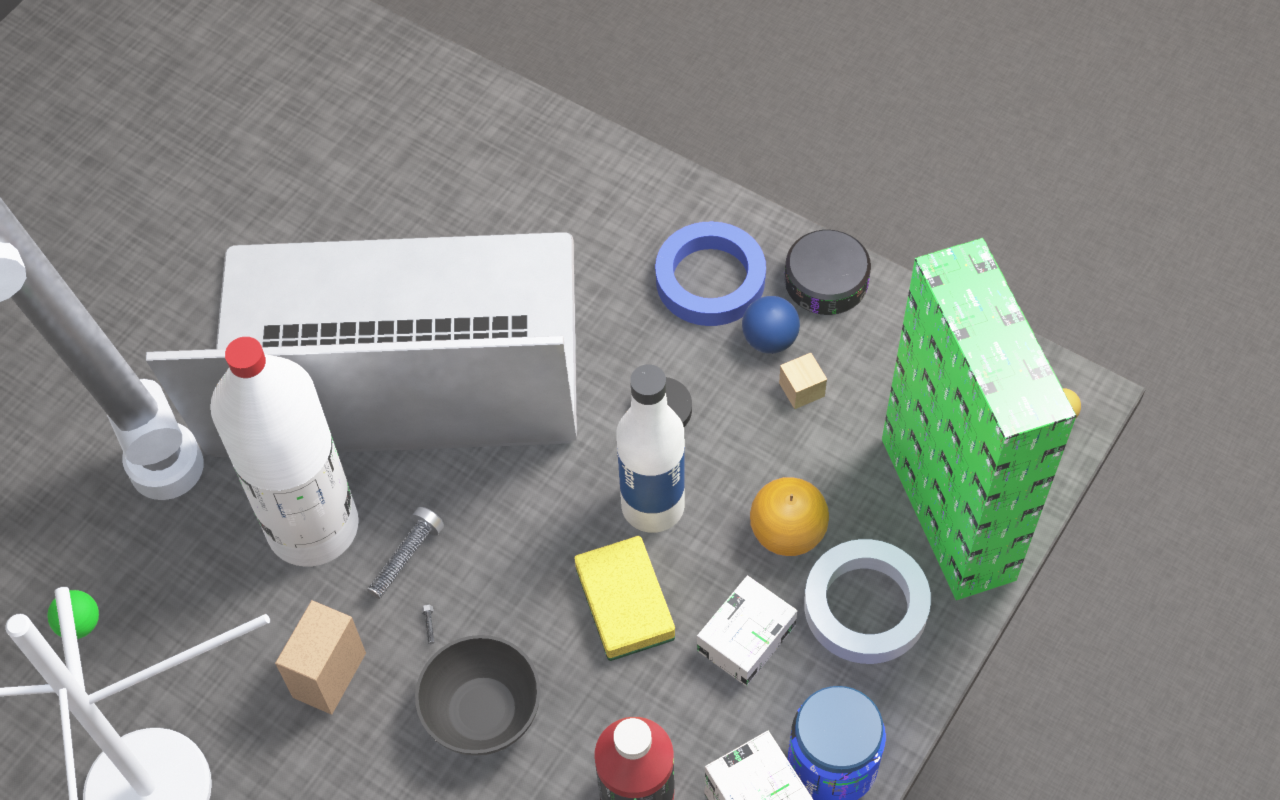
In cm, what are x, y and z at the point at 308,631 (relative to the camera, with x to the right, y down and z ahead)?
(-28.7, 20.1, 161.3)

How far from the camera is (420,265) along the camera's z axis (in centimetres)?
189.0

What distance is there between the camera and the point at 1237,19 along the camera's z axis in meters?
2.873

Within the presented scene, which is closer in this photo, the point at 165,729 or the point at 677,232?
the point at 165,729

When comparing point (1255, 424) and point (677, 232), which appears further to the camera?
point (1255, 424)

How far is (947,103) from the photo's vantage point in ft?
9.201

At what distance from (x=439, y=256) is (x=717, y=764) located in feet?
2.054

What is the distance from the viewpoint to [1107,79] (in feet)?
9.253

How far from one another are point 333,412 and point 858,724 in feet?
1.814

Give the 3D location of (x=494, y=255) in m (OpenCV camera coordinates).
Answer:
(-0.148, -0.147, 1.894)

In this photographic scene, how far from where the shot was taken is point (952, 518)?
163.7 centimetres

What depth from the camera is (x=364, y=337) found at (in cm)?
184.8

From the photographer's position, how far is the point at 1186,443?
2.505 metres

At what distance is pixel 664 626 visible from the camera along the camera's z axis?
1669mm

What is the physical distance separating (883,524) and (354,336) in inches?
21.76

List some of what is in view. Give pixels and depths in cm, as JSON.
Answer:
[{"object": "box", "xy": [321, 657], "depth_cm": 160.1}]

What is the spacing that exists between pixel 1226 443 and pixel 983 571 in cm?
97.3
